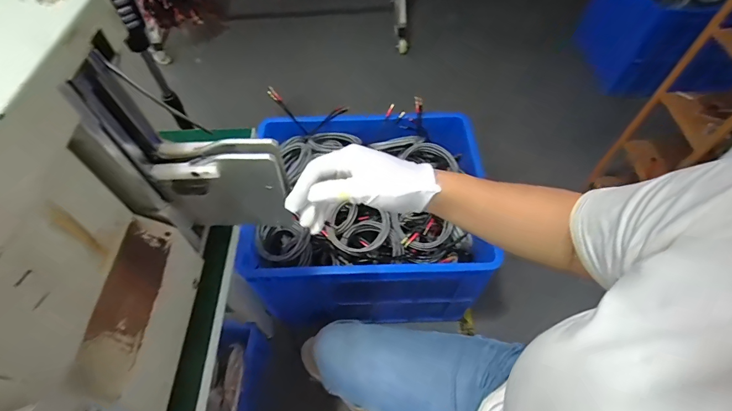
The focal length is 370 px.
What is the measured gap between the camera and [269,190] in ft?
1.18

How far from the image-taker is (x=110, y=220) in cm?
31.2

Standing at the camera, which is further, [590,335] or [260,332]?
[260,332]

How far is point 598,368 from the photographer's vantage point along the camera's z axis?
226mm

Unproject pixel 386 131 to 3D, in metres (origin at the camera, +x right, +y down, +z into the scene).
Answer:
(0.058, -0.206, 1.038)

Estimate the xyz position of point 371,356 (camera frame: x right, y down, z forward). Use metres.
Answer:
(0.009, 0.236, 0.586)

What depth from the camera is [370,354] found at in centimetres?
58.6

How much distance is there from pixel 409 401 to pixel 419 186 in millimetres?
359

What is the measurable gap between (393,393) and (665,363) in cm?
43.0

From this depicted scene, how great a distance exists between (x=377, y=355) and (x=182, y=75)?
1.85m

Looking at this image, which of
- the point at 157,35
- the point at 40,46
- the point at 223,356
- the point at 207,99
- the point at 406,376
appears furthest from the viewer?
the point at 207,99

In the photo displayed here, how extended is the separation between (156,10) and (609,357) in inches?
78.30

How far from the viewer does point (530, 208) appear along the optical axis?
37.8 cm

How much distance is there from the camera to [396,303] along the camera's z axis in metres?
0.98

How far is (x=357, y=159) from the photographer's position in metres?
0.36

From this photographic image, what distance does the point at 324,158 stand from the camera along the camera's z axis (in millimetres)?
360

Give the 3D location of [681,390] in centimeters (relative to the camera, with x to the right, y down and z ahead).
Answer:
(15.7, 9.2, 18.6)

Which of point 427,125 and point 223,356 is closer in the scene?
point 223,356

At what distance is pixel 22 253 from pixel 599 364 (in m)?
0.36

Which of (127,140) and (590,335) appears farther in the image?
(127,140)

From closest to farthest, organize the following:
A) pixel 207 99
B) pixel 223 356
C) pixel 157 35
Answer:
pixel 223 356 < pixel 157 35 < pixel 207 99

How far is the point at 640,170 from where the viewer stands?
1.13 metres

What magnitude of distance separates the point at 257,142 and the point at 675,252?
30.7cm
